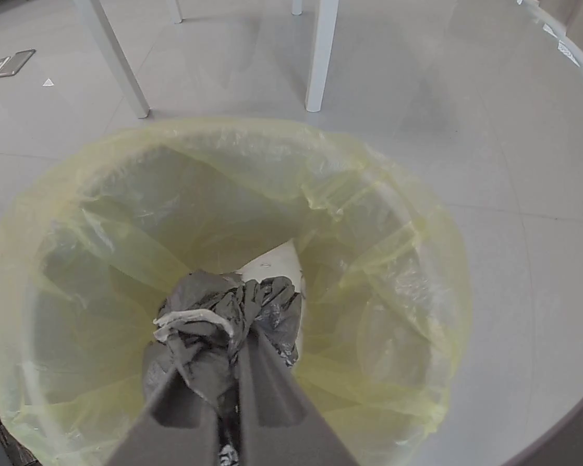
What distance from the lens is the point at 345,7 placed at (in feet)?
2.040

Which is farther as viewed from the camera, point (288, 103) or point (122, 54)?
point (288, 103)

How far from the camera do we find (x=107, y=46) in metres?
0.289

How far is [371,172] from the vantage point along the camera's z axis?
14.5 cm

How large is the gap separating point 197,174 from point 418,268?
0.455 ft

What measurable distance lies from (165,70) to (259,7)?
36.1 centimetres

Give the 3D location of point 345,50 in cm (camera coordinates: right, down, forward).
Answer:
(14.5, -40.6, 53.9)

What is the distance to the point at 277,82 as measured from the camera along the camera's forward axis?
0.489m

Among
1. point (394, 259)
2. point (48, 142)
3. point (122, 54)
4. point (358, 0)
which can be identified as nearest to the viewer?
point (394, 259)

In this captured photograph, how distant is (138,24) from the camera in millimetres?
566

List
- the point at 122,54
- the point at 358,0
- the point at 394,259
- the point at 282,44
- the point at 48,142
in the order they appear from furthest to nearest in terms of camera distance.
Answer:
the point at 358,0, the point at 282,44, the point at 48,142, the point at 122,54, the point at 394,259

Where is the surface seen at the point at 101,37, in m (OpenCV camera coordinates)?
(-0.279, -0.295, 0.273)

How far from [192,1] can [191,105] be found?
1.683 feet

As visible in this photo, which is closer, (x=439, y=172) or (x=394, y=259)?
(x=394, y=259)

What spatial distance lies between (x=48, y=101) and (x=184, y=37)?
0.404m

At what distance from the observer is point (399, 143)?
1.491 ft

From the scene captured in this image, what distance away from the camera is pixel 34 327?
0.325 ft

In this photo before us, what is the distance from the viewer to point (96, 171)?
0.128 meters

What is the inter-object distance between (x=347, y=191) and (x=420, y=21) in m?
0.817

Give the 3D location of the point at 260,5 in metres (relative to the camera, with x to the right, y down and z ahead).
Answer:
(-0.056, -0.645, 0.605)

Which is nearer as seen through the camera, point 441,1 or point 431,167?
point 431,167

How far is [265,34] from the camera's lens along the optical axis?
54.9cm

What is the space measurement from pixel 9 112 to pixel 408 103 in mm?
1002
